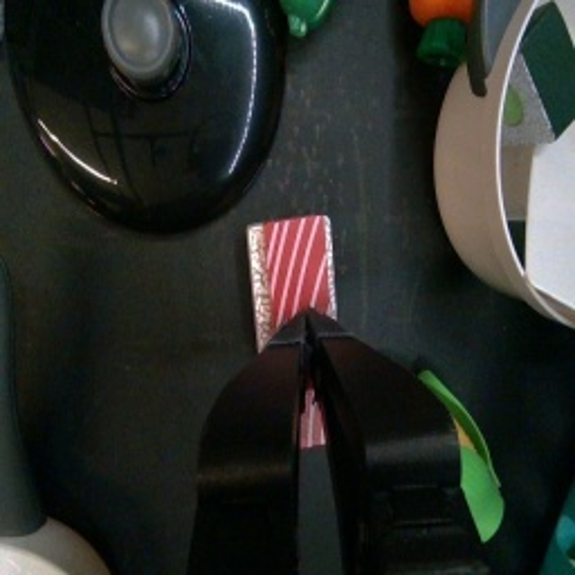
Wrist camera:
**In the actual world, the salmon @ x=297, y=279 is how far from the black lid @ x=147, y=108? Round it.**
8 centimetres

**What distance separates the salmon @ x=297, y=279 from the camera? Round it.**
15 centimetres

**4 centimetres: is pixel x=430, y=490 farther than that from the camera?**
yes

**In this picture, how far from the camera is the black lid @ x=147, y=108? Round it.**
14 centimetres

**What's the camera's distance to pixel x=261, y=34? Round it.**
14 centimetres

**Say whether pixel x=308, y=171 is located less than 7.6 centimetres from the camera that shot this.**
no

